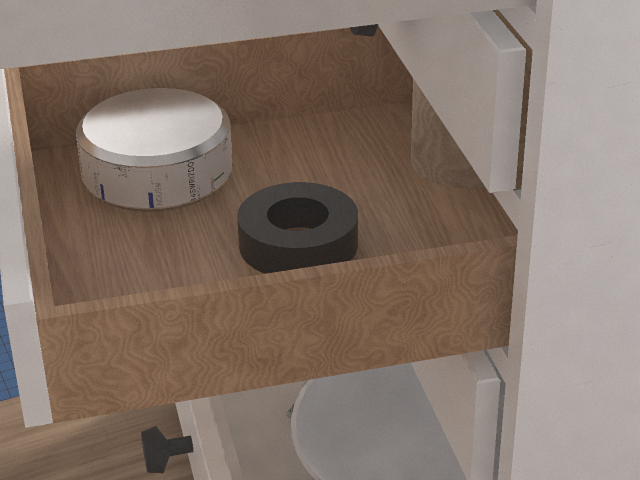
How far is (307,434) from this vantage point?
32.24 inches

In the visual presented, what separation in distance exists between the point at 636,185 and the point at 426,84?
0.418ft

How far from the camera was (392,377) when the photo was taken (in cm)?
87.5

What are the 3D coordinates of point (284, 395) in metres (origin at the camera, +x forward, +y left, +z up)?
(0.887, 0.023, -0.100)

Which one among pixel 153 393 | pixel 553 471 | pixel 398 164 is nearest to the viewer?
pixel 153 393

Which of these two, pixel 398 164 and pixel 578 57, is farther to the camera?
pixel 398 164

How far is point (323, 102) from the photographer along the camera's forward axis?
833 mm

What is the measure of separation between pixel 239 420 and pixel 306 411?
5.7cm

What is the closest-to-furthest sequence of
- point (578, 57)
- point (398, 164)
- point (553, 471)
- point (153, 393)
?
point (578, 57), point (153, 393), point (553, 471), point (398, 164)

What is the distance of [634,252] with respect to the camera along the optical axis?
0.605 metres

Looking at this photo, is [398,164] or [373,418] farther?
[373,418]

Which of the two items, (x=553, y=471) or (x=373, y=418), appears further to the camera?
(x=373, y=418)

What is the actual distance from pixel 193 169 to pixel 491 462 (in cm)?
21.9

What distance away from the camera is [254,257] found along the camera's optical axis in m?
0.697

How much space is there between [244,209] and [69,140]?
0.485ft

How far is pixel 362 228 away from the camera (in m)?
0.731

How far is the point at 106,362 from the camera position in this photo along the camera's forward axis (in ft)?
1.966

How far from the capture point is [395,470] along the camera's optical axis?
823 mm

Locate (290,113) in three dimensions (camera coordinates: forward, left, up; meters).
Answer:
(0.832, 0.018, 0.076)

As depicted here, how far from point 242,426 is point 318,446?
6.5 centimetres

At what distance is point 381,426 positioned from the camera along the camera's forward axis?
2.806ft

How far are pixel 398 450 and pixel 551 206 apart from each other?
298 mm

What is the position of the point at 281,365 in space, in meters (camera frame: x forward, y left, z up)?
(0.624, 0.017, -0.057)
